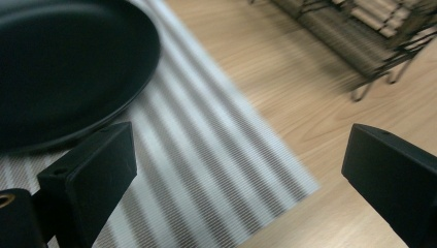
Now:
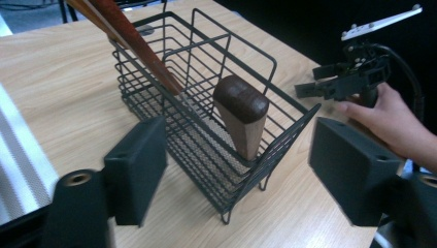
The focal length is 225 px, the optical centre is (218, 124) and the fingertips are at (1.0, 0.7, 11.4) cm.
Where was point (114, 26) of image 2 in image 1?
out of view
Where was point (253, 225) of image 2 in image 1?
[383, 109]
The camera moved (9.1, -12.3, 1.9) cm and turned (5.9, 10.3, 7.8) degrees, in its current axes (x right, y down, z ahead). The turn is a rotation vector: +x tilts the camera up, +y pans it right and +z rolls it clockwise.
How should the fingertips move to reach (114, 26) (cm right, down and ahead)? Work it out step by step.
In image 1: out of view, so can't triangulate
Depth by eye ≈ 12.1 cm
Right of the camera = (x − centre x) × depth / focal length = (114 − 218) × 12.1 / 225 = -5.6 cm
Down from the camera = (y − centre y) × depth / focal length = (26 − 124) × 12.1 / 225 = -5.3 cm
From the fingertips = (right, down, depth) − fingertips = (-5.6, -5.3, 12.1) − (1.0, 0.7, 11.4) = (-6.6, -6.0, 0.7) cm
Would the fingertips close on that exact spot? no
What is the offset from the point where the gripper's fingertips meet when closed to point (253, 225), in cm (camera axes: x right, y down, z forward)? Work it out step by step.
In image 1: (383, 109)
Lens distortion: small
Corrected for the turn = (383, 109) rotated by (-5.9, -10.3, -7.8) degrees = (325, 115)
Disparity in y = 115 − 225 = -110 px
Pixels from centre = 115 − 124 = -9 px
Depth = (focal length × move down − pixels from centre × move ahead) / disparity = (225 × (-12.3) − (-9) × 1.9) / (-110) = (-2767.5 − (-17.1)) / (-110) = -2750.4 / (-110) = 25.0 cm
Right of the camera ≈ 3.9 cm
Down from the camera ≈ 11.4 cm
From the fingertips = (right, down, depth) − fingertips = (3.9, 11.4, 25.0) − (1.0, 0.7, 11.4) = (2.9, 10.7, 13.6) cm
Would the fingertips close on that exact spot? no
